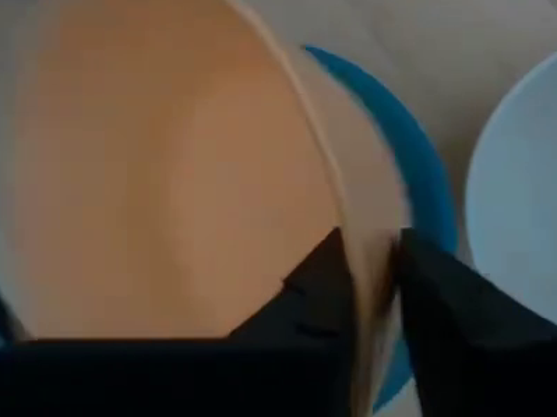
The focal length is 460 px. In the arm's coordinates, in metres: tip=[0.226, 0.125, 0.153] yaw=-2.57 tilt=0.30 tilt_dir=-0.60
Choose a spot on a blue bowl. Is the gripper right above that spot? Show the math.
Blue bowl: pixel (419, 162)
Where the gripper would land: (375, 247)
Offset right in the image ~ 0.016 m
Offset up in the image ~ 0.015 m
Image right, in the arm's axes = (cos(yaw), sin(yaw)) = (cos(-2.57), sin(-2.57)) = (-0.841, -0.541)
Image up, in the arm's axes = (-sin(yaw), cos(yaw)) = (0.541, -0.841)
Move = offset right * image right + offset up * image up = 0.016 * (-0.841, -0.541) + 0.015 * (0.541, -0.841) = (-0.005, -0.021) m
New position = tip + move = (0.226, 0.125) + (-0.005, -0.021) = (0.221, 0.104) m
Length of the move = sqrt((-0.005)**2 + (-0.021)**2) = 0.022 m
Lined up (within 0.02 m)? 0.022 >= 0.02, so no
